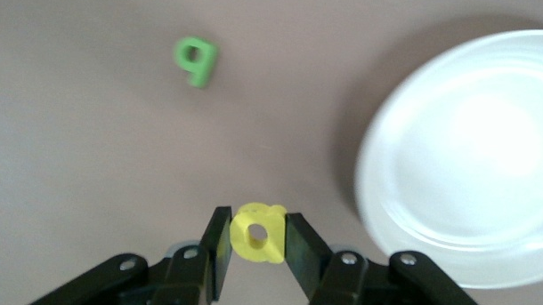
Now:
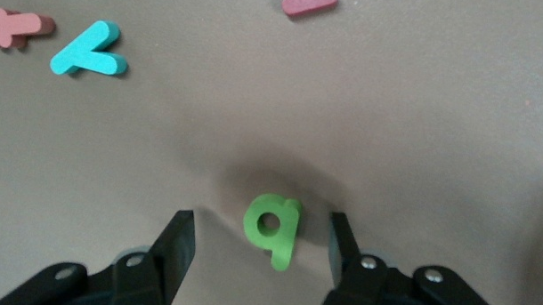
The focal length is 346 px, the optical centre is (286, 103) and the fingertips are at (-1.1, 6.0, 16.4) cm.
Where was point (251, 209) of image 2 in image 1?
[182, 42]
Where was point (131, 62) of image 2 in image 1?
out of view
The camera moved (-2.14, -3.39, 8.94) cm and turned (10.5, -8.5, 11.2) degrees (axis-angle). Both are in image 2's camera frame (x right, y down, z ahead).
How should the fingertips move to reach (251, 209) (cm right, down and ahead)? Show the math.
Match in image 1: (182, 42)
Lens distortion: small
Without the rotation = (182, 42) rotated by (-10.5, 8.5, -11.2) degrees = (233, 122)
Shift in y = 122 - 209 = -87 px
Pixels from centre = 122 - 103 = 19 px
Depth = (focal length · move down - pixels from centre · move ahead) / shift = (346 · (-3.39) - 19 · 8.94) / (-87) = (-1172.94 - 169.86) / (-87) = -1342.8 / (-87) = 15.4 cm
Right of the camera = (x - centre x) · depth / focal length = (251 - 286) · 15.4 / 346 = -1.6 cm
Down from the camera = (y - centre y) · depth / focal length = (209 - 103) · 15.4 / 346 = 4.7 cm
From the fingertips = (right, down, depth) - fingertips = (-1.6, 4.7, 15.4) - (-1.1, 6.0, 16.4) = (-0.5, -1.3, -1.0) cm
Is that point where the fingertips would close? maybe
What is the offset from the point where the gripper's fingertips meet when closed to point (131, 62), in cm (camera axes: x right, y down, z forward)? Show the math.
Match in image 1: out of view, so can't triangulate
Depth by eye ≈ 15.8 cm
Right of the camera = (x - centre x) · depth / focal length = (131 - 286) · 15.8 / 346 = -7.1 cm
Down from the camera = (y - centre y) · depth / focal length = (62 - 103) · 15.8 / 346 = -1.9 cm
From the fingertips = (right, down, depth) - fingertips = (-7.1, -1.9, 15.8) - (-1.1, 6.0, 16.4) = (-6.0, -7.9, -0.6) cm
Is that point where the fingertips would close? no
